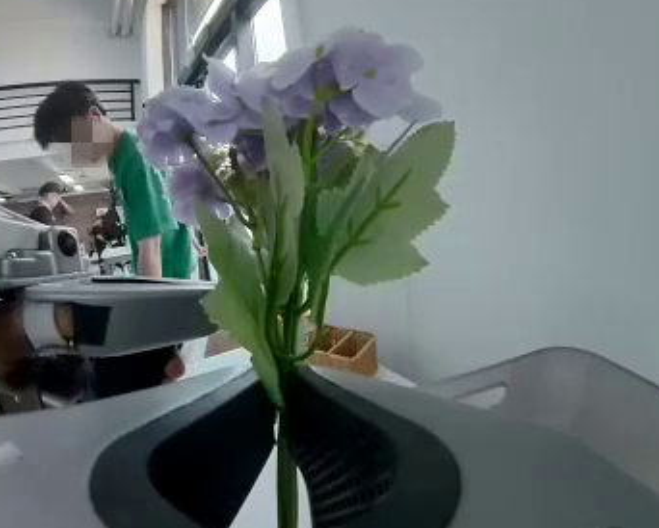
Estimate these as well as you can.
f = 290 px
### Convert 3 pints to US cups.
Three US pints equal 6 US cups.

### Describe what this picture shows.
A dark gripper holds a green stem with purple flowers and large leaves in a bright indoor space, with a person in a green shirt on the left and a brown divided box behind the leaves.

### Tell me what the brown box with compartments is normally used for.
It is normally used for storing and sorting small items.

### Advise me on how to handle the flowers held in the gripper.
Hold them gently by the stem so the petals and leaves don't get crushed or pulled off.

### Identify whichever of point (509, 251) and point (224, 176) lies farther from the camera.
point (509, 251)

